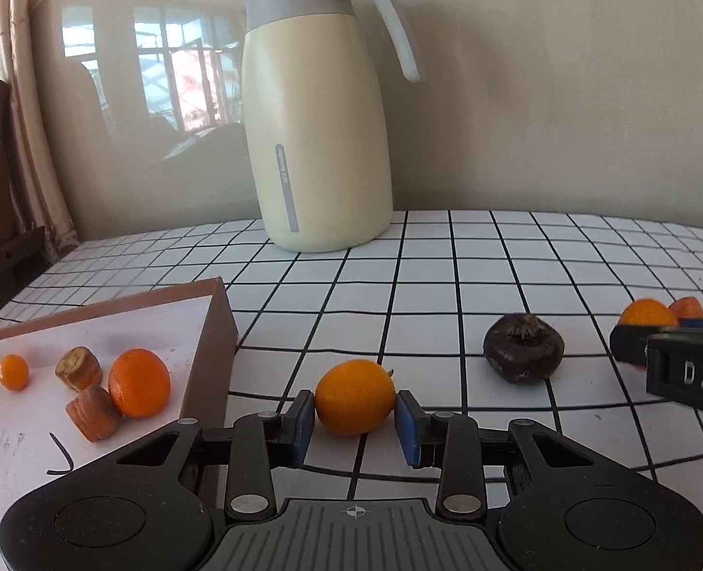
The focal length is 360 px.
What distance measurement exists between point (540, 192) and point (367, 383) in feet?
1.21

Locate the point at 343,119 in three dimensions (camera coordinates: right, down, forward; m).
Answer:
(-0.007, -0.139, 0.281)

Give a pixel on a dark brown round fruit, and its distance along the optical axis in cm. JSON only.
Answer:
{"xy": [524, 348], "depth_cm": 16.2}

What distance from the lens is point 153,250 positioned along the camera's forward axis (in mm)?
417

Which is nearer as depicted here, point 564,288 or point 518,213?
point 564,288

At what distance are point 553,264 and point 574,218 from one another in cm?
12.8

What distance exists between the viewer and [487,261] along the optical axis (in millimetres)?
287

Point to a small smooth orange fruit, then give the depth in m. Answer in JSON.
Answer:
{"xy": [355, 397], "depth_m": 0.139}

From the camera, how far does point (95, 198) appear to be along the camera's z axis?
20.99 inches

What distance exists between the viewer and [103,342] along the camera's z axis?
0.22 metres

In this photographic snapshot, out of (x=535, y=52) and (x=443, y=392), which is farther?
(x=535, y=52)

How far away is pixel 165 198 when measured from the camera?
1.664ft

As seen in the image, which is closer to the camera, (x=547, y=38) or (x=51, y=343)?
(x=51, y=343)

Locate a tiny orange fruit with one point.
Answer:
(13,372)

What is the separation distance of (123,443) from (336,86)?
0.970 feet

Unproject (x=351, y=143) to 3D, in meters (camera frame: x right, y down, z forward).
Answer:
(0.000, -0.121, 0.292)

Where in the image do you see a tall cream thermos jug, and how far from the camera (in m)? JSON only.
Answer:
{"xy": [318, 137], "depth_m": 0.282}

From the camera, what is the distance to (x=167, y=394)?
0.18 meters

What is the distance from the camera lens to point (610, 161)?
34.5 centimetres

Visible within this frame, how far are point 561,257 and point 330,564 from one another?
31.1 cm

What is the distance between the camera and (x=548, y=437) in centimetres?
7.8

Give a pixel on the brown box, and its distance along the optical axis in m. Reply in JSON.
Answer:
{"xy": [221, 336], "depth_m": 0.198}
